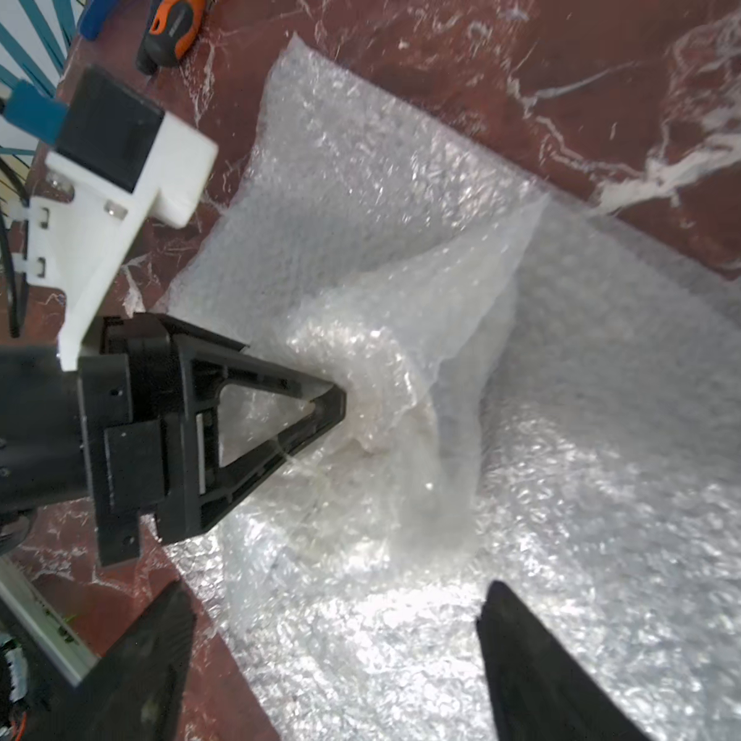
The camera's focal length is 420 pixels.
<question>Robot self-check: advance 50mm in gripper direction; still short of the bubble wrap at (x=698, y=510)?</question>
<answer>Yes.</answer>
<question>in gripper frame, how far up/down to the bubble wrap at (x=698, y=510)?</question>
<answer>Move the gripper 49mm down.</answer>
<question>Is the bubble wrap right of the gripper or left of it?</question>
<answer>Right for the bubble wrap.</answer>
